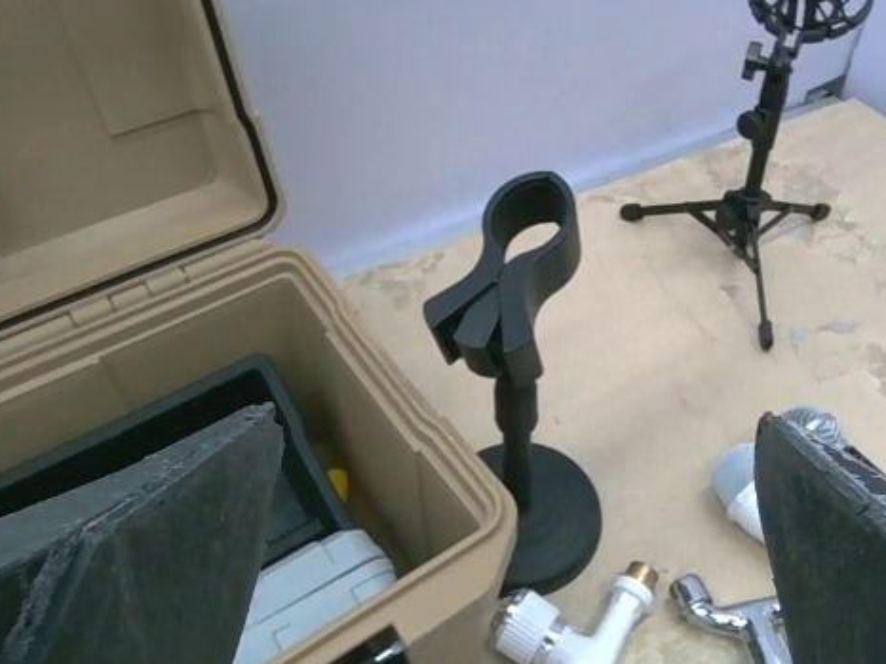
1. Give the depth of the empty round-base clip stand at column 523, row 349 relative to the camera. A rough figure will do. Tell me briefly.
Looks like 36 cm.
